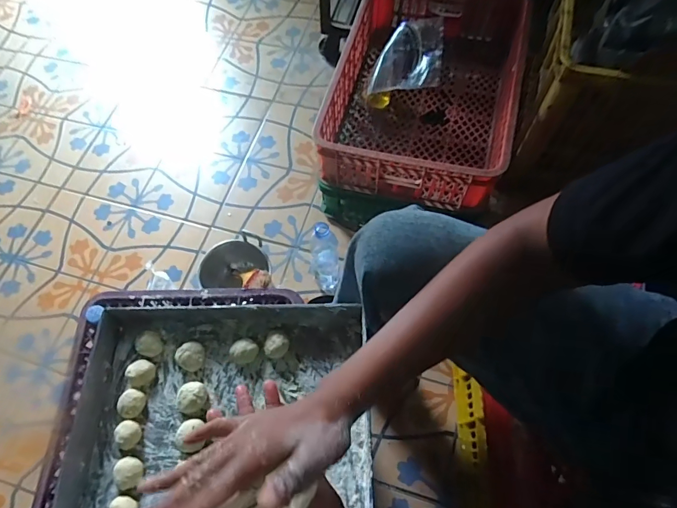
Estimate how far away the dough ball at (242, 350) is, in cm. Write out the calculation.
Endpoints: (228, 351), (259, 351)
True span ≈ 5.2 cm
Span in pixels = 259 − 228 = 31 px
Focal length ≈ 400 px
Distance = focal length × true span / span in pixels = 400 × 5.2 / 31 = 67.1 cm
